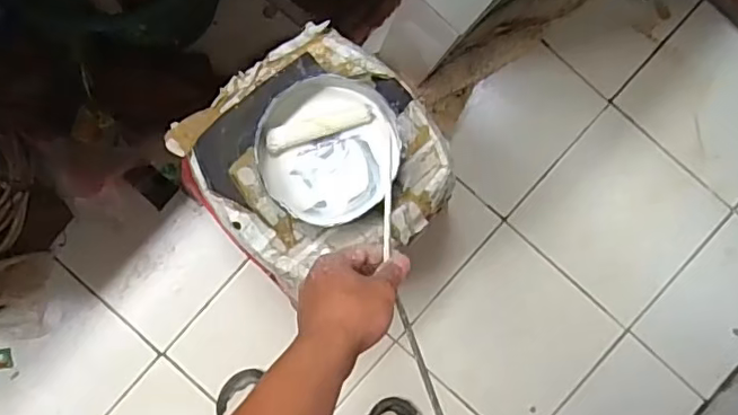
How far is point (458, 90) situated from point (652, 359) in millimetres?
595

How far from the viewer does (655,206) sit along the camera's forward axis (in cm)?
121.7

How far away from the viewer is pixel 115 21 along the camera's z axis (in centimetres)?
105.0

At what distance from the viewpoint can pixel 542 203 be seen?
3.933 ft

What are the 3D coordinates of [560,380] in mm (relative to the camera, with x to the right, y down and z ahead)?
(342, 312, 1181)

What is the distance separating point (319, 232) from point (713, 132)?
89.1 centimetres

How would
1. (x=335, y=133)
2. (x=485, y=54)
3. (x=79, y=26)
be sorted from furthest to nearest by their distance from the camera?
(x=485, y=54), (x=79, y=26), (x=335, y=133)

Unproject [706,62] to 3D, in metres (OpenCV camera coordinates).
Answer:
(0.620, -0.268, 1.223)

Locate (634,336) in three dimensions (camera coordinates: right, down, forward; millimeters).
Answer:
(477, 233, 1192)

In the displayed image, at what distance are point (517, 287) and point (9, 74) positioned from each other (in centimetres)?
96.6

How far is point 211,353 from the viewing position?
113.2cm

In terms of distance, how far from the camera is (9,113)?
3.446ft

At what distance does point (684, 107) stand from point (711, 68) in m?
0.083

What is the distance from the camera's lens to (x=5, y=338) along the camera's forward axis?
1.107 meters

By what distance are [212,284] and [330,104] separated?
0.581 m

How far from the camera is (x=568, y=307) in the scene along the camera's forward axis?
1.188m

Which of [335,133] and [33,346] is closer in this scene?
[335,133]

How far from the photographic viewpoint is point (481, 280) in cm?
119.0

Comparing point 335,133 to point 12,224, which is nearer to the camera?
point 335,133

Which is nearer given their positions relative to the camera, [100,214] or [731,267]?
[100,214]

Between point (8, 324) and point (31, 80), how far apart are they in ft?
1.445

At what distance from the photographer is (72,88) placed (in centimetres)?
107.2

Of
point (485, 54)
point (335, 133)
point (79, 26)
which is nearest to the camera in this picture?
point (335, 133)
